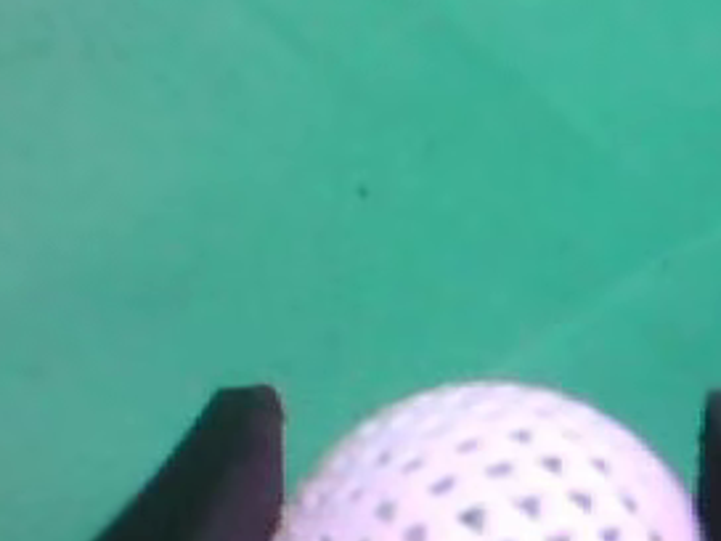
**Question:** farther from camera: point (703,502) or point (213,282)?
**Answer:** point (213,282)

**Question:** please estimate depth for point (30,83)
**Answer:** roughly 15.2 centimeters

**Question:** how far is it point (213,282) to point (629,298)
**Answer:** roughly 5.0 centimeters

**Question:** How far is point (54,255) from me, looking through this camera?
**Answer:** roughly 15.5 centimeters

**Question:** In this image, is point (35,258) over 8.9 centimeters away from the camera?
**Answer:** yes

